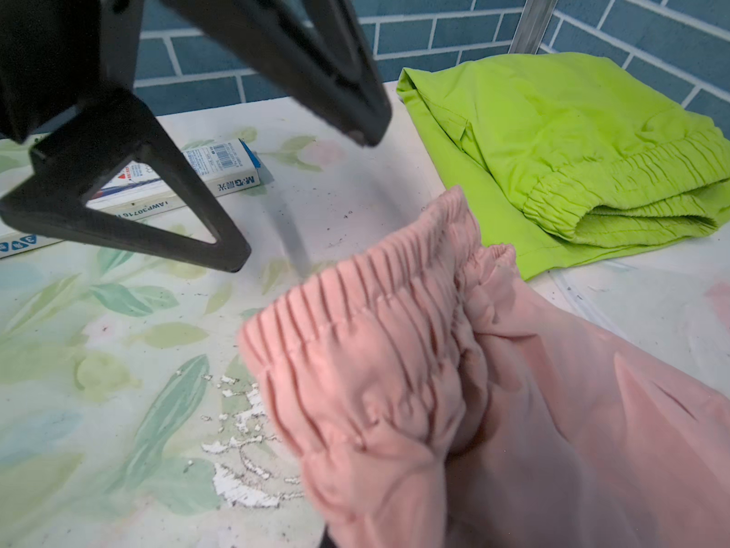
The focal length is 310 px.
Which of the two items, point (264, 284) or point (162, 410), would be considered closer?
point (162, 410)

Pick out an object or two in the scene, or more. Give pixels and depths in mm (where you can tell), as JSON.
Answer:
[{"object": "lime-green shorts", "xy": [565, 156], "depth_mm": 263}, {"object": "salmon-pink shorts", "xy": [541, 403]}, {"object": "pen box", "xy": [115, 194], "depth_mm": 226}]

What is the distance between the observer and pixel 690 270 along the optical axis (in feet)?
0.81

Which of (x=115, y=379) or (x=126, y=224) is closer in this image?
(x=126, y=224)

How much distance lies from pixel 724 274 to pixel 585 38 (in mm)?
391

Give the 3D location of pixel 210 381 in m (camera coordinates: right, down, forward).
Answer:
(-0.087, 0.057, 0.173)

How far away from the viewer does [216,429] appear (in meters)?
0.16

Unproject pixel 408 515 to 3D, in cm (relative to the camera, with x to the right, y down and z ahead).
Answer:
(1.0, 5.2, 7.0)

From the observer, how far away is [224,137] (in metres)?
0.31

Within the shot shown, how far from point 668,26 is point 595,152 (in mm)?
275

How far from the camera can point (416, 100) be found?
34.9 centimetres

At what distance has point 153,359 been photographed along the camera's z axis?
7.02 inches

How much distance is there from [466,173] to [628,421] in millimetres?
200

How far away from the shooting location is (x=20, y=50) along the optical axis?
7.2 cm

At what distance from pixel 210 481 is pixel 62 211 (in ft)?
0.40

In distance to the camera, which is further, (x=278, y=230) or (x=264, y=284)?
(x=278, y=230)

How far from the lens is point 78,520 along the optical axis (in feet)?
0.44

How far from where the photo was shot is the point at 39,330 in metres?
0.18
